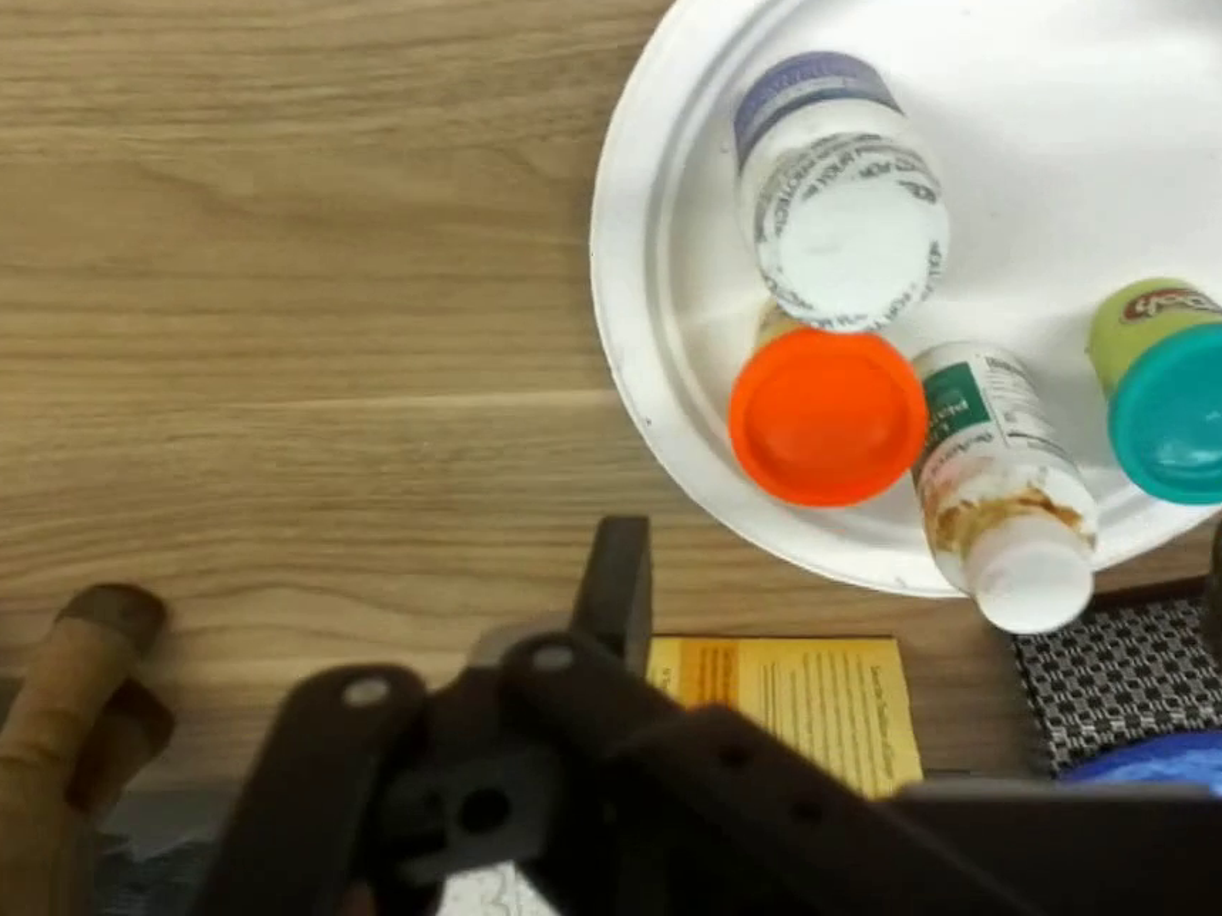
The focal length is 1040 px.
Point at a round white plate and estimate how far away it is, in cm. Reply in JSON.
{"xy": [1128, 76], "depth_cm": 27.5}
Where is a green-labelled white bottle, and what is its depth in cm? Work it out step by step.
Position in the image: (1000, 467)
Opposite edges: (923, 528), (1063, 451)
Apparent size = √((1063 − 923)² + (528 − 451)²) = 160 px
Actual size ≈ 3.9 cm
Distance = focal length × actual size / apparent size = 1040 × 3.9 / 160 = 25.4 cm
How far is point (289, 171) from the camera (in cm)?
29.3
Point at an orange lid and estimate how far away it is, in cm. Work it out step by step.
Position in the image: (827, 416)
Opposite edges: (727, 406), (925, 431)
Apparent size = √((925 − 727)² + (431 − 406)²) = 200 px
Actual size ≈ 5.1 cm
Distance = focal length × actual size / apparent size = 1040 × 5.1 / 200 = 26.5 cm
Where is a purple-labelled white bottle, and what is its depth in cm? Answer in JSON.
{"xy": [840, 199], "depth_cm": 20.7}
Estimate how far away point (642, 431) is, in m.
0.311
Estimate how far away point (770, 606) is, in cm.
36.7
